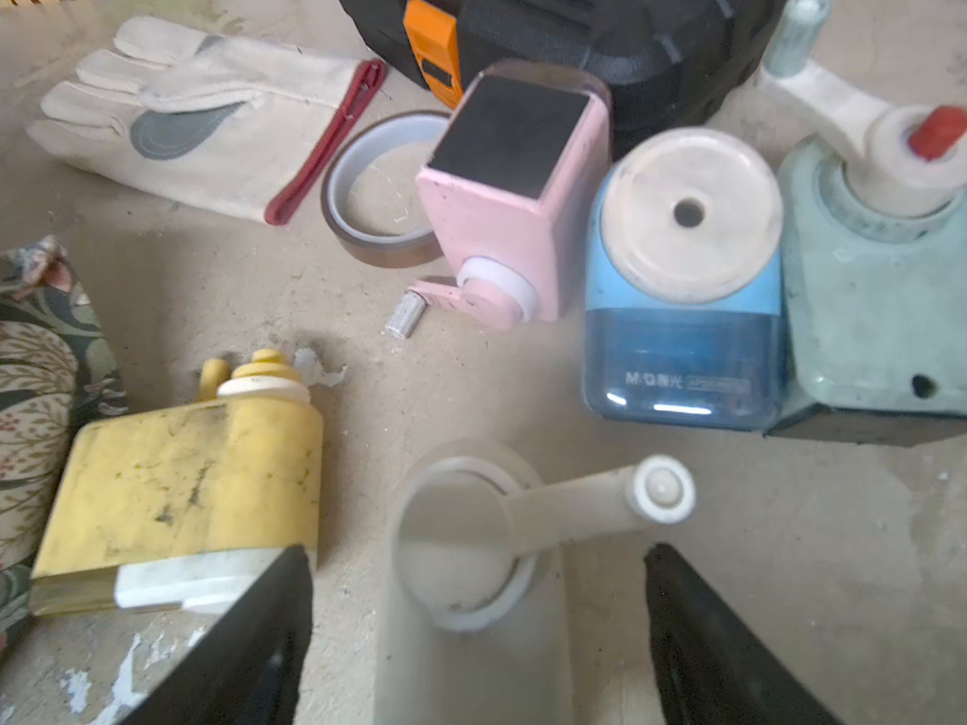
Input: If a crop box centered on the yellow sharpener seen at (188, 489) were slid until it was centered on the white sharpener seen at (475, 612), would it slide left or right?
Output: right
Input: If a bug swapped left and right in a detector, which object would it wrongly call the left one, the yellow sharpener seen at (188, 489) or the white sharpener seen at (475, 612)?
Output: the white sharpener
